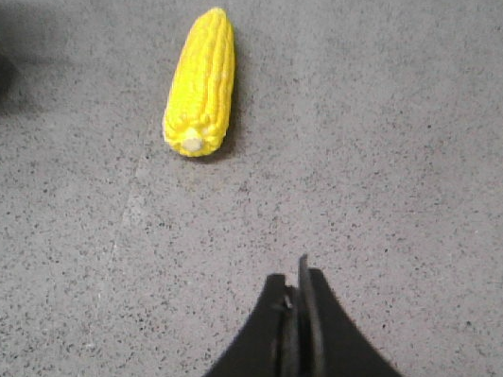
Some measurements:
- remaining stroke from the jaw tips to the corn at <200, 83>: 25.7cm
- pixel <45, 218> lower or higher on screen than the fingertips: Higher
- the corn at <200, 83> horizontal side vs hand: Left
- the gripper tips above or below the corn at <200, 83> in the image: Below
